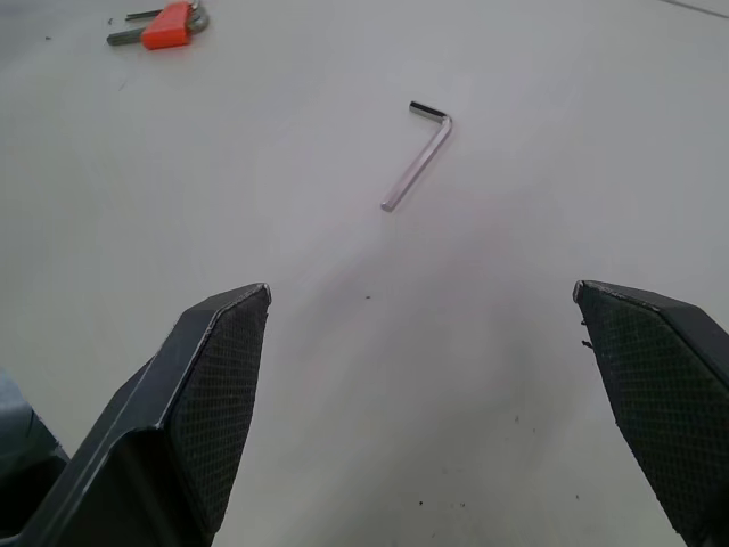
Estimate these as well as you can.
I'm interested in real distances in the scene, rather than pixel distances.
From point [676, 386] to point [169, 57] it is 32 cm.
Along the camera's viewing axis, point [338, 368] is 15 cm out.
The distance of point [338, 368] from point [243, 347] is about 7 cm.
Of point [169, 57] and point [215, 514], the lower depth value goes to point [215, 514].
Seen from the camera, point [677, 517] lies at a depth of 7 cm.
Out of point [676, 386] and point [119, 48], closest to the camera is point [676, 386].
From point [215, 514] to point [119, 48] it is 33 cm.
Measured from the camera, point [243, 347] is 8 cm away.
